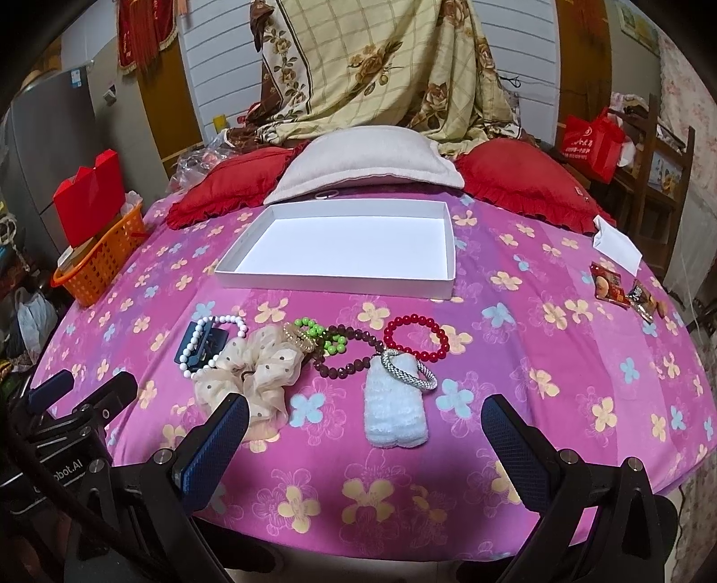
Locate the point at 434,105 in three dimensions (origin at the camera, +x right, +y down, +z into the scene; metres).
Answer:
(0.271, -0.791, 0.776)

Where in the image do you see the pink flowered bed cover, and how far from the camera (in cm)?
(560, 358), 24.7 cm

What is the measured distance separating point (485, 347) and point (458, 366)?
4.0 centimetres

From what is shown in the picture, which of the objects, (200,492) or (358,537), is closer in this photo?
(200,492)

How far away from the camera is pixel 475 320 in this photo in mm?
297

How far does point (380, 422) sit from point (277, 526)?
0.427 feet

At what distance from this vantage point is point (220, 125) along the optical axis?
95.5 cm

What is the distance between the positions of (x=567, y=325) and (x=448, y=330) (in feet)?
0.525

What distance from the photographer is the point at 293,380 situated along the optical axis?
0.808 feet

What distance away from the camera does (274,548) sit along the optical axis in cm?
16.3

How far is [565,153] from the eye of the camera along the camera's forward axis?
2.780 feet

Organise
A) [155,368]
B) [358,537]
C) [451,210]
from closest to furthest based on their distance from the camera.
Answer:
[358,537] → [155,368] → [451,210]

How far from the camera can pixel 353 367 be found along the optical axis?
0.883 ft

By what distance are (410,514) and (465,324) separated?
206 millimetres

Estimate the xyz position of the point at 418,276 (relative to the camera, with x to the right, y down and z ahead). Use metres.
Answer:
(0.075, -0.055, 0.354)

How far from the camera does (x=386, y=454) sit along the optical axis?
21.4cm

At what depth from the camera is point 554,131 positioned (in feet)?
2.806

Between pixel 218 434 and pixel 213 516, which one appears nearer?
pixel 218 434
